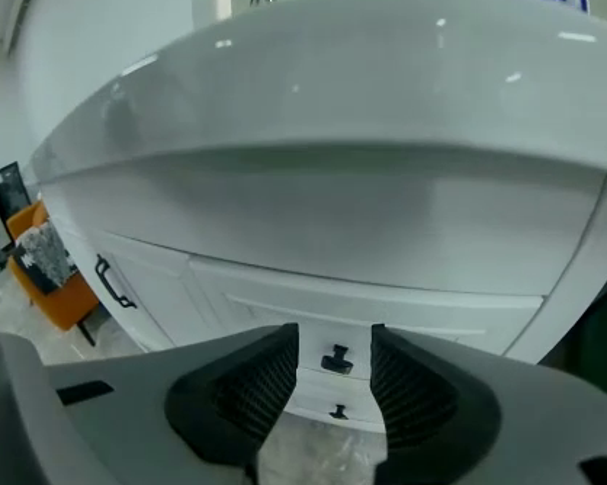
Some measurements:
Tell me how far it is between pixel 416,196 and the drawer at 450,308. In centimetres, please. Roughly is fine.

Roughly 9 centimetres.

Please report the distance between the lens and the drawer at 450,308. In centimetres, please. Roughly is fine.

12 centimetres or so.

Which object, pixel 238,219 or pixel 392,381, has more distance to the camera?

Pixel 238,219.

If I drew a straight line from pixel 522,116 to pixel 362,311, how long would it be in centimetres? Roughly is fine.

15 centimetres or so.

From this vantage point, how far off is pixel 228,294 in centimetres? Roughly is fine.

Its depth is about 21 centimetres.

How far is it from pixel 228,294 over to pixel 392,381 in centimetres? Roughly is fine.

Around 17 centimetres.

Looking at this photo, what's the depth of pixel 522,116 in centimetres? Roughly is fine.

Around 5 centimetres.

